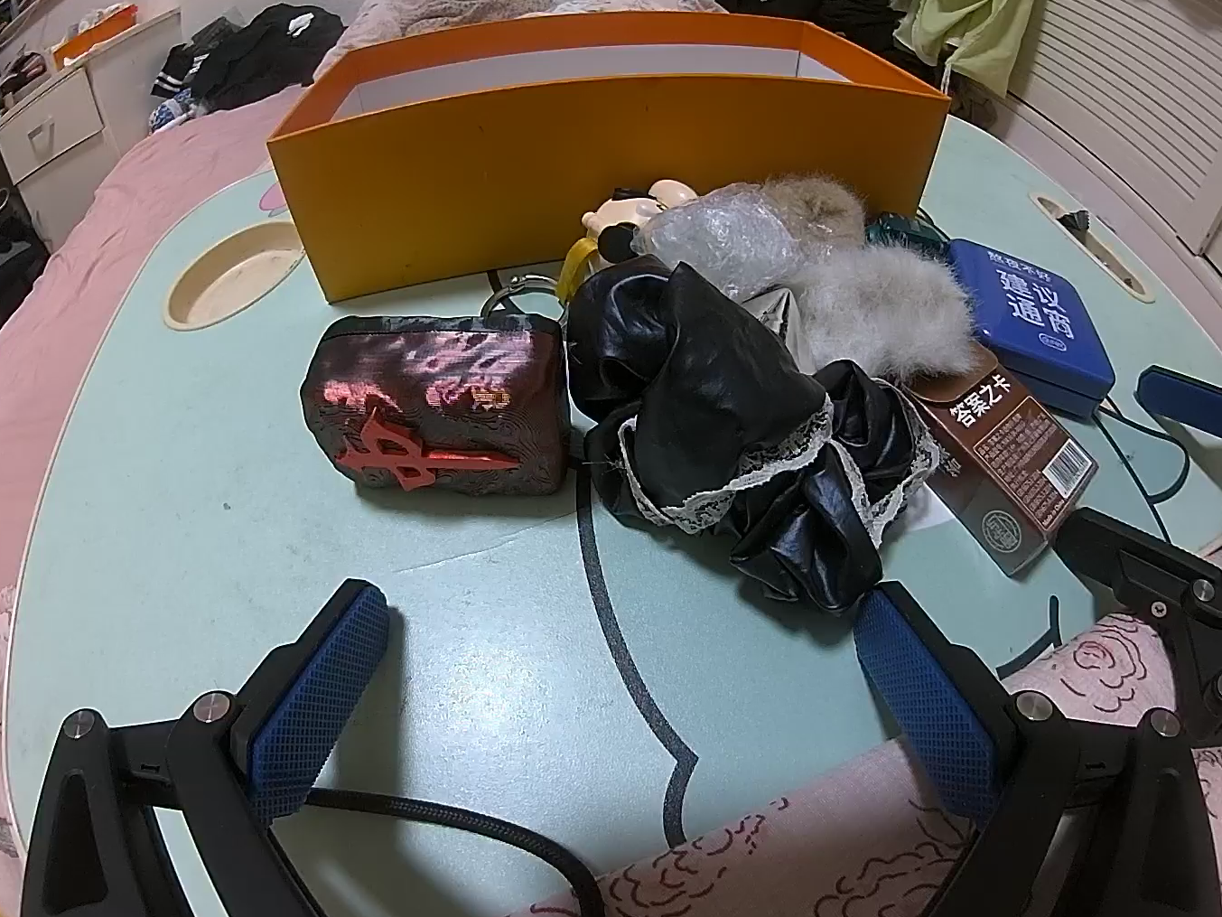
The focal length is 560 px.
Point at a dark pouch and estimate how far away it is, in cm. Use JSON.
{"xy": [443, 409], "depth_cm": 10.6}
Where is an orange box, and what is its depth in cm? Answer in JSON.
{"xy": [605, 183], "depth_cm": 16.4}
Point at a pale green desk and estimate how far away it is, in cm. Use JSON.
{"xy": [172, 547], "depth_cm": 11.9}
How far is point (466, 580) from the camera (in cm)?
11.9
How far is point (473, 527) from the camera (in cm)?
12.7
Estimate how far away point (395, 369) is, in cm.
10.8
